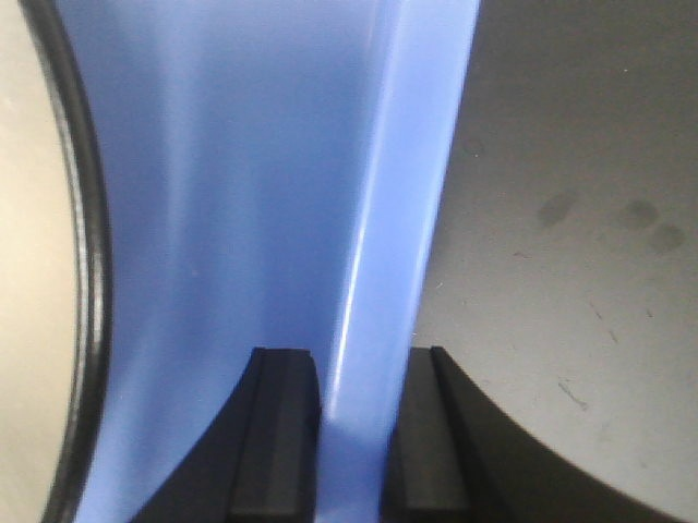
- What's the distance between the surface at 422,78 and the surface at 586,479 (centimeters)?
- approx. 7.5 cm
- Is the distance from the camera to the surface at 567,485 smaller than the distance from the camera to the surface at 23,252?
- yes
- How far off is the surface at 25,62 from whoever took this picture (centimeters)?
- approx. 11.4 cm
